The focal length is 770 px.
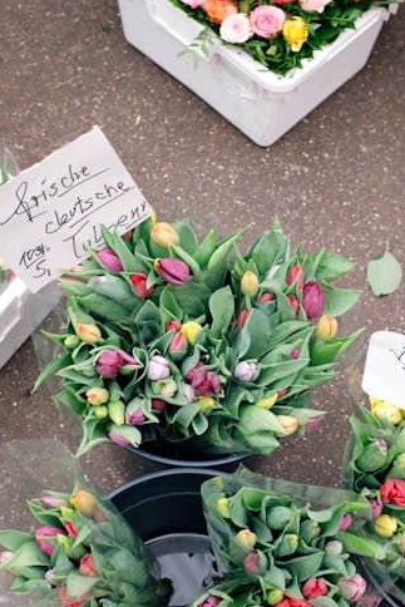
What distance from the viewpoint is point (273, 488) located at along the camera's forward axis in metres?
0.80

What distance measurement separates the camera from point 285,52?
1.36 m

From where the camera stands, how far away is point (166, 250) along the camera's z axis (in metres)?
0.93

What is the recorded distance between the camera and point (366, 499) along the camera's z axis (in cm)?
80

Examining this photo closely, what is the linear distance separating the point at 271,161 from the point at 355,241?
244mm

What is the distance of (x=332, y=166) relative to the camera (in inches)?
62.6

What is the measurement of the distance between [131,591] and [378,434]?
31 centimetres

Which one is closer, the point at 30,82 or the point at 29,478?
the point at 29,478

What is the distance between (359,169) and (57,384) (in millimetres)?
756

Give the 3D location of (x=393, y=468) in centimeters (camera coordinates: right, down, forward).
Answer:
(20, 18, 82)

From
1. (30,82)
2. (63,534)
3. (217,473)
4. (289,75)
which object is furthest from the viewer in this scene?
(30,82)

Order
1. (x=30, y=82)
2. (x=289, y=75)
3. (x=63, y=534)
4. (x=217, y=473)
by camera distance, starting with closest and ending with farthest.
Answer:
(x=63, y=534)
(x=217, y=473)
(x=289, y=75)
(x=30, y=82)

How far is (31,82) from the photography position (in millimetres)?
1682

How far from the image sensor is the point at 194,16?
54.7 inches

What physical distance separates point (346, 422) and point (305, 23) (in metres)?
0.70

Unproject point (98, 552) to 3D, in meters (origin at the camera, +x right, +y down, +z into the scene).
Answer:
(-0.10, 0.24, 0.76)

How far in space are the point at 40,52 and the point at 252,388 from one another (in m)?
1.13

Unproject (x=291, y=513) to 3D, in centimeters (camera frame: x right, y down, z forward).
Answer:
(9, 21, 76)

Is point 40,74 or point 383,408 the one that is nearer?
point 383,408

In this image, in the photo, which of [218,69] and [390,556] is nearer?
[390,556]

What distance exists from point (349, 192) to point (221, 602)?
101 centimetres

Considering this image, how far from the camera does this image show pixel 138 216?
3.11 feet

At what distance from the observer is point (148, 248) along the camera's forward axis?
96 centimetres
